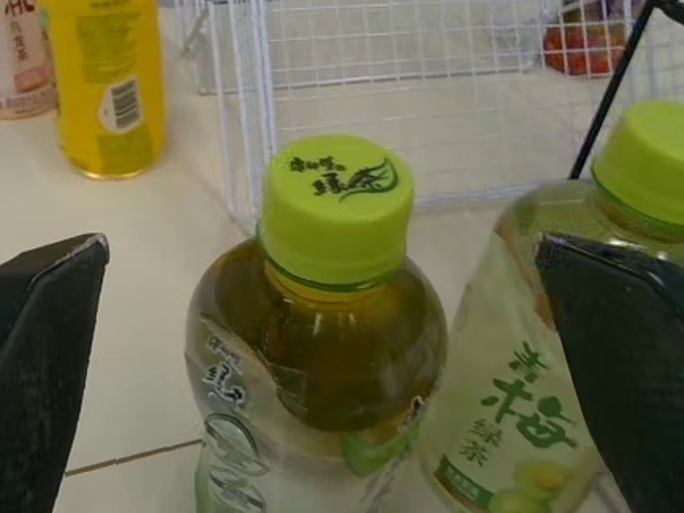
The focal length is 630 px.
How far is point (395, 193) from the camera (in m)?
0.121
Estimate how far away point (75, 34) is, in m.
0.302
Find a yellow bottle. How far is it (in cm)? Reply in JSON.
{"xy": [97, 34], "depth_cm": 30.3}
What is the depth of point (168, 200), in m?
0.357
